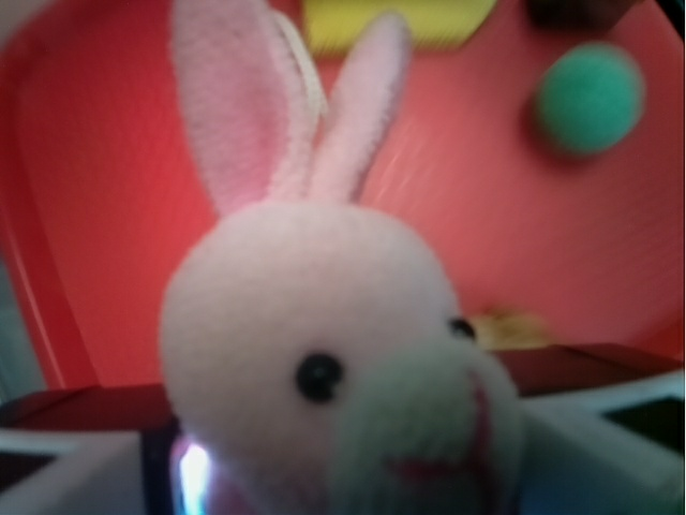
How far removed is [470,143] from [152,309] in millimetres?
170

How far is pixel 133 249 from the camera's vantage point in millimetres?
172

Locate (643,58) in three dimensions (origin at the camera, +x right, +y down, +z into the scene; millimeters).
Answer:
(157, -101, 152)

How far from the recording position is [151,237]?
0.17m

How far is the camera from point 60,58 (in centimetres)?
17.0

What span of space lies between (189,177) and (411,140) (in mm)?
106

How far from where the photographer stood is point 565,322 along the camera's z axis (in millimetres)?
158

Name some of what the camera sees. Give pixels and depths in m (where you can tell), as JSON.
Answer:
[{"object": "bunny", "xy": [321, 343]}, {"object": "teal ball", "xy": [590, 98], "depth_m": 0.123}]

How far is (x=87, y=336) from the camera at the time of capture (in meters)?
0.17

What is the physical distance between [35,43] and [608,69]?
0.862ft

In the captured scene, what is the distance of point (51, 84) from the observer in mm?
173

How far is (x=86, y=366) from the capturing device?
0.17m

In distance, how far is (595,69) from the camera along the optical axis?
0.394 feet

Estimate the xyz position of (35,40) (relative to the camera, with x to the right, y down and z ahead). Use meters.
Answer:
(-0.150, -0.115, 0.162)

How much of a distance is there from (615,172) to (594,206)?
0.065 ft
